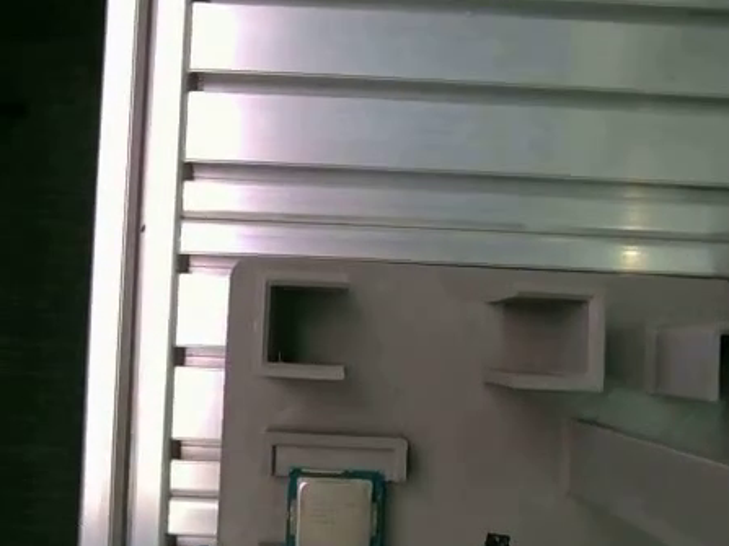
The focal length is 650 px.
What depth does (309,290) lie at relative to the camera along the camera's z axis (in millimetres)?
272

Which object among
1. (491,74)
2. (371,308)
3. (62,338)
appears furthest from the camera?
(62,338)

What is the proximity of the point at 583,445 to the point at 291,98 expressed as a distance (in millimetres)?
189

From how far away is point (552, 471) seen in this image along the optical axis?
10.76 inches

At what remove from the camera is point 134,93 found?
0.915ft

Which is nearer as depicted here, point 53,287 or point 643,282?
point 643,282

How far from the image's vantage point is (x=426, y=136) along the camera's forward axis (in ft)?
0.950

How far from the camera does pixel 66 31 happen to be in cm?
114.0

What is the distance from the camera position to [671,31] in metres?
0.303

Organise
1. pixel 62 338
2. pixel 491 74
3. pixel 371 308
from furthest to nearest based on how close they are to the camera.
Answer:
pixel 62 338 → pixel 491 74 → pixel 371 308

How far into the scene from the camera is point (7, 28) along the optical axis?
3.716 ft

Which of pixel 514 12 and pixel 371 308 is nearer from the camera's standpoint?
pixel 371 308

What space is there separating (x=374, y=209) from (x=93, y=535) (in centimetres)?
18.5

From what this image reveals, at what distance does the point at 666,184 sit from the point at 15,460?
44.09 inches

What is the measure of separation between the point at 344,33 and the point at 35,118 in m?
1.025

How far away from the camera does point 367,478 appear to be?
10.00 inches

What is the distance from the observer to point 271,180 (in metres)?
0.284

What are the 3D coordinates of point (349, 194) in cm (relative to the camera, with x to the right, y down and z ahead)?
(-0.7, -3.4, 28.5)

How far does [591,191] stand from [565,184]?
12 mm

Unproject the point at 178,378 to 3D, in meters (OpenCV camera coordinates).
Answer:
(-0.080, 0.046, 0.270)

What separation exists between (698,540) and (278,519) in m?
0.153

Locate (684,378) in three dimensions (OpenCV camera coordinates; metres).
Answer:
(0.123, 0.041, 0.258)
